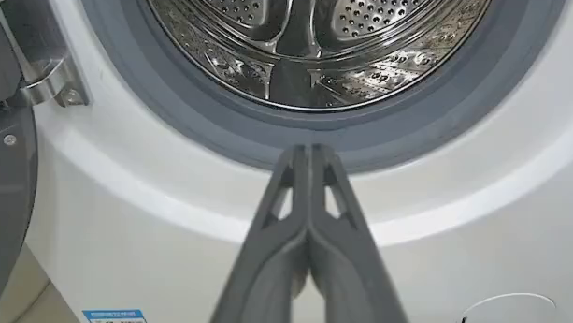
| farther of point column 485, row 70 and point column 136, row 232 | point column 136, row 232 |
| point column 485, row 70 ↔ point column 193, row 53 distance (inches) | 11 |
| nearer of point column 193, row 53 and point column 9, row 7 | point column 9, row 7 |
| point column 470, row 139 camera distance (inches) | 15 |
